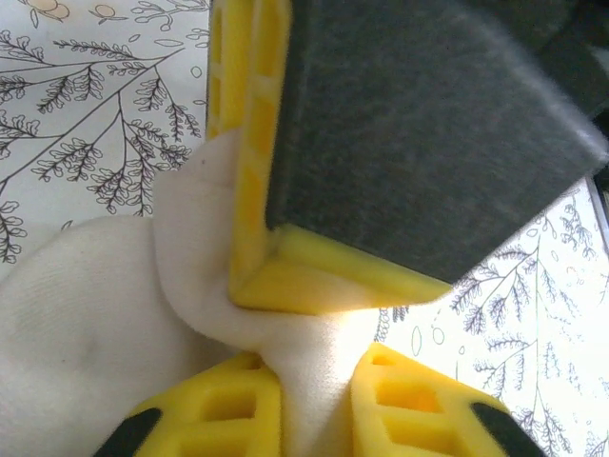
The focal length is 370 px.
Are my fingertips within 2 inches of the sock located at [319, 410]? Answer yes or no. yes
